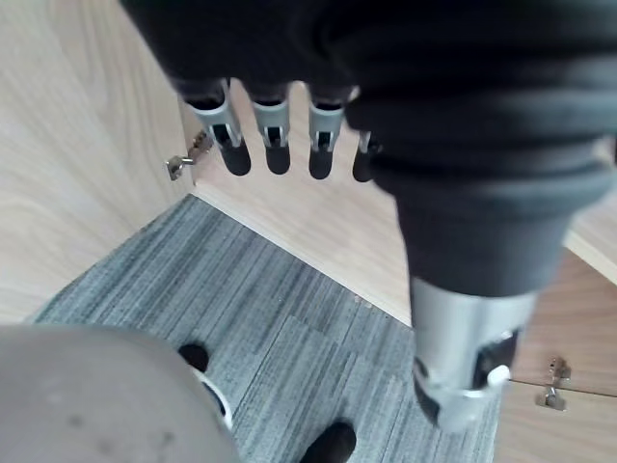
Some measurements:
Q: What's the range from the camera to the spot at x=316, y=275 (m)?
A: 0.655 meters
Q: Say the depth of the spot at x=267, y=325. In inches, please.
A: 23.3 inches
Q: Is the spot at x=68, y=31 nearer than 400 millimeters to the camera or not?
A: yes
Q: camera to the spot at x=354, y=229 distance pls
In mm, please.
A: 639 millimeters
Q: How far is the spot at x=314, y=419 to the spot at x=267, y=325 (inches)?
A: 8.0 inches
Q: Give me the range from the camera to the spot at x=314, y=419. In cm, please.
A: 57.4 centimeters
